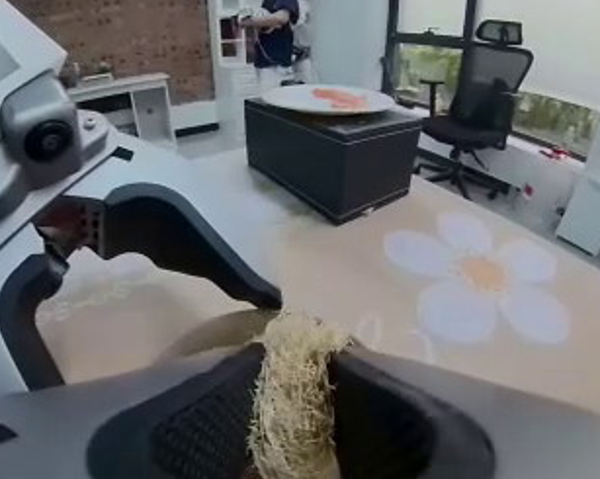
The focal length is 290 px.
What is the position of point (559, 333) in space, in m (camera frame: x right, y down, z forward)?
(0.195, 0.076, 0.178)

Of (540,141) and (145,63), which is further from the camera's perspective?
(145,63)

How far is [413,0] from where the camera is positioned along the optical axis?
7.197 feet

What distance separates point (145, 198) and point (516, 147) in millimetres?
2214

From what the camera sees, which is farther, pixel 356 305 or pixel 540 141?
pixel 540 141

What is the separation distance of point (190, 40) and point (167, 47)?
262 mm

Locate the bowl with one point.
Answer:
[178, 337]

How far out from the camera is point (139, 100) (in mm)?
2369

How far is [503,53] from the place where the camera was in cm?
151.7

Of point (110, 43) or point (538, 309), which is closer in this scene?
point (538, 309)

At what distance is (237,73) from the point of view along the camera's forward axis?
97.70 inches

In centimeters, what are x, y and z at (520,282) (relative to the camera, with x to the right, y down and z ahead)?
(19.1, 4.2, 22.2)

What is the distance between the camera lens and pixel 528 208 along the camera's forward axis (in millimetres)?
1720

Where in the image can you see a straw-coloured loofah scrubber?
(296, 417)

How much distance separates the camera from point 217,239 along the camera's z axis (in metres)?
0.136

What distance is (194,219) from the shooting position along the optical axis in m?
0.133

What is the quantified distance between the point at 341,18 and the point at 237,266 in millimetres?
3497

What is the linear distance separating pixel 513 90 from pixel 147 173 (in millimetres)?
2277

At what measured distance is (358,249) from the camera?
267 millimetres
